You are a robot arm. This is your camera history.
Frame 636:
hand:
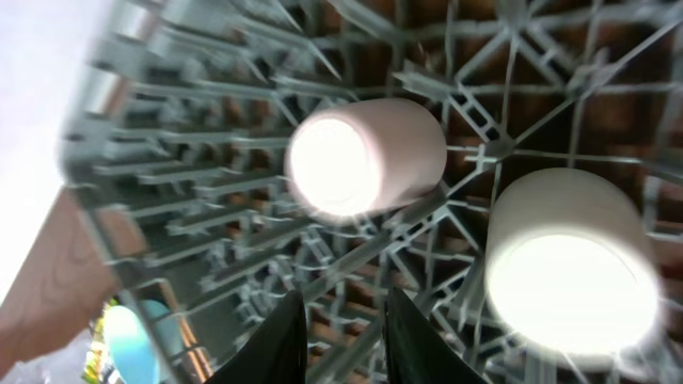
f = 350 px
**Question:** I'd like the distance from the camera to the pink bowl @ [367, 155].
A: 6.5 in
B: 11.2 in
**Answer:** A

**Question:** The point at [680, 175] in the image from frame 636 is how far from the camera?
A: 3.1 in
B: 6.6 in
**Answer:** B

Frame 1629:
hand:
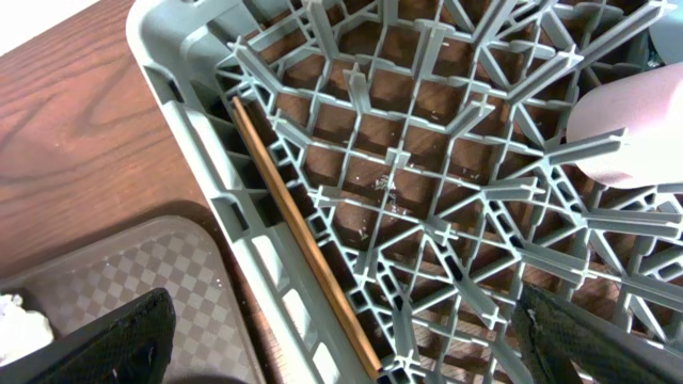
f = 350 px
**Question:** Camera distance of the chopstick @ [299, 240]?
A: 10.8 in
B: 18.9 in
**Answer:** A

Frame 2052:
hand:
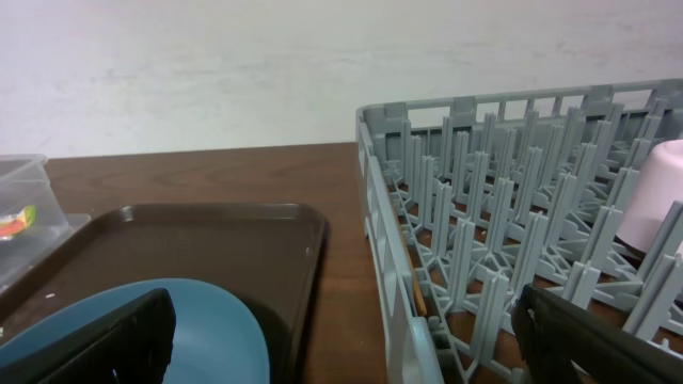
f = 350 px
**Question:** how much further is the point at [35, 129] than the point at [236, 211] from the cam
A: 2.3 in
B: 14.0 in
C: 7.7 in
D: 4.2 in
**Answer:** C

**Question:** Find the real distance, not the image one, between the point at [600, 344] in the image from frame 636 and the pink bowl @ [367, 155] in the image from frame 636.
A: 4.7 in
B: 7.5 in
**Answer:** A

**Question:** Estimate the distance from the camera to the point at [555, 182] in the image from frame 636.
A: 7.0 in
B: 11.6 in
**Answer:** A

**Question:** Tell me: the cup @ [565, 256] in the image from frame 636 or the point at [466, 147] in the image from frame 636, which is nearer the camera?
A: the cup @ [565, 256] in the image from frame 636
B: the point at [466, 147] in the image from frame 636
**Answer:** A

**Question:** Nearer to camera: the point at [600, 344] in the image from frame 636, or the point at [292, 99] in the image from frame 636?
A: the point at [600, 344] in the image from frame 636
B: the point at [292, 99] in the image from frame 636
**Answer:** A

